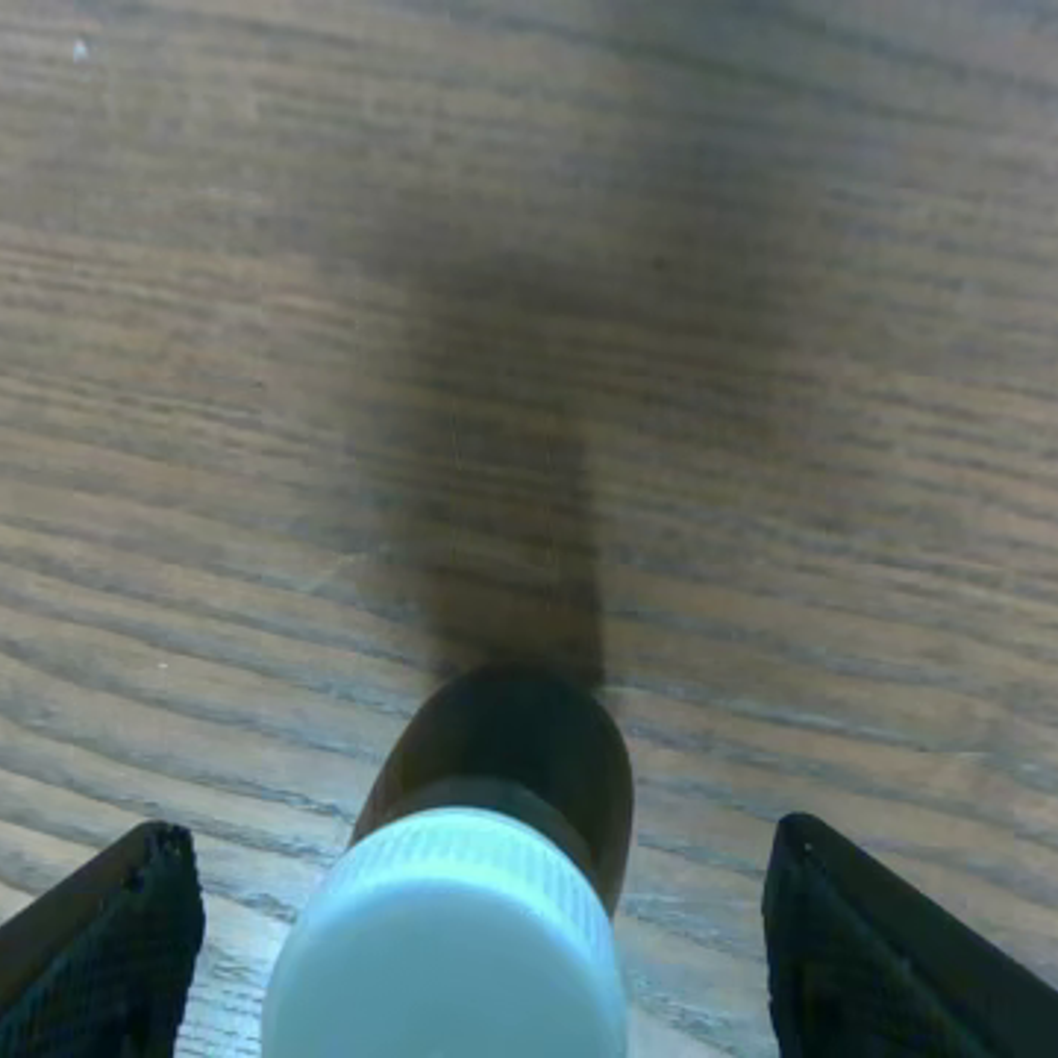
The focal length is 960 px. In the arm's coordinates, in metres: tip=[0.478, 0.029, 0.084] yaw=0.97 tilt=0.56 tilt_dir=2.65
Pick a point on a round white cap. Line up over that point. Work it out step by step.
Round white cap: at (445, 956)
Spot straight below the gripper: (446, 869)
Error right in the picture ≈ 0.001 m
Error up in the picture ≈ -0.001 m
Picture right, in the arm's axes = (cos(yaw), sin(yaw)) = (cos(0.97), sin(0.97)) = (0.565, 0.825)
Picture up, in the arm's axes = (-sin(yaw), cos(yaw)) = (-0.825, 0.565)
Move = error right · picture right + error up · picture up = 0.001 · (0.565, 0.825) + (-0.001) · (-0.825, 0.565) = (0.001, 0.000) m
Target = tip + move = (0.478, 0.029) + (0.001, 0.000) = (0.479, 0.029) m
Distance to move = √(0.001² + 0.000²) = 0.001 m
Lined up to begin with (within 0.02 m)? 0.001 < 0.02, so yes
